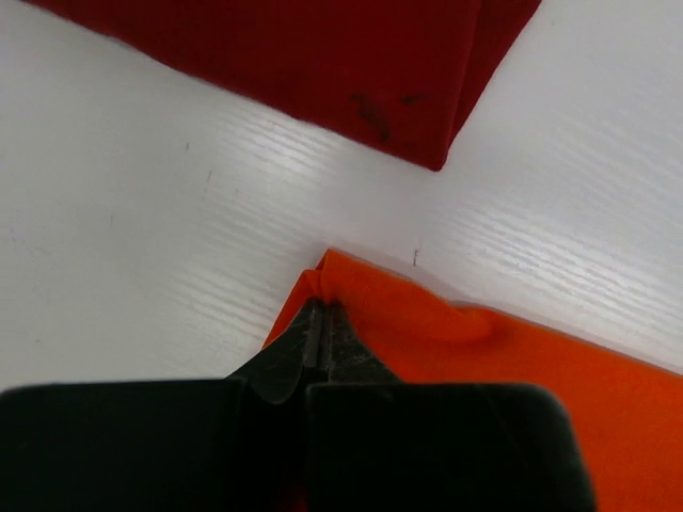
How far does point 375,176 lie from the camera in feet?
0.494

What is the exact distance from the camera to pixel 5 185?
0.157 metres

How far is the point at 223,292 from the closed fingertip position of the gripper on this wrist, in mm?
43

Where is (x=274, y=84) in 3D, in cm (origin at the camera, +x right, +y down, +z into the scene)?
(-2.2, -5.7, 13.3)

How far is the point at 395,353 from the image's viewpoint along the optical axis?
0.525 ft

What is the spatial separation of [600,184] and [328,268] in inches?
4.00

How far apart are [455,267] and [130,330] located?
13.0 cm

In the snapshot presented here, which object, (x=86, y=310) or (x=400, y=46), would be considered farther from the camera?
(x=86, y=310)

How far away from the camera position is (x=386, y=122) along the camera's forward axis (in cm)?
13.5

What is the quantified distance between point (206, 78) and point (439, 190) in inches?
3.43

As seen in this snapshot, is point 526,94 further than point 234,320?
No

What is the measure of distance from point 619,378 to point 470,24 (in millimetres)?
138

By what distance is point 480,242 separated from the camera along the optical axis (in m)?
0.153

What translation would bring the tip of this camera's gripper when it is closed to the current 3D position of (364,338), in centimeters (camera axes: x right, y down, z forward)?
(1.3, 1.3, 0.9)

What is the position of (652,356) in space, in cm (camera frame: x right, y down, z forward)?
(11.8, 3.6, 15.9)

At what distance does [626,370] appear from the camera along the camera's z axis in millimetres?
157

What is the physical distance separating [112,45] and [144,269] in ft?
0.266

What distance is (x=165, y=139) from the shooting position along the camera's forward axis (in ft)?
0.497

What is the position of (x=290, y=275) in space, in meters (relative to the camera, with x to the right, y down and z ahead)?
(-0.020, 0.005, 0.159)

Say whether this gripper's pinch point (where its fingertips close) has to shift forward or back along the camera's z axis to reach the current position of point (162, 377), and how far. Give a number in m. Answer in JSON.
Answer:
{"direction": "forward", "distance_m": 0.021}

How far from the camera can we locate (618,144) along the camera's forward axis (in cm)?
14.4

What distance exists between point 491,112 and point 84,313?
173 millimetres

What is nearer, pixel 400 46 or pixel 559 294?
pixel 400 46

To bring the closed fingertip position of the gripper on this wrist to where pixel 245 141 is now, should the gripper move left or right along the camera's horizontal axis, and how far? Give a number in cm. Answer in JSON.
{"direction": "left", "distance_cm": 3.0}

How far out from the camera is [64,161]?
6.09 inches
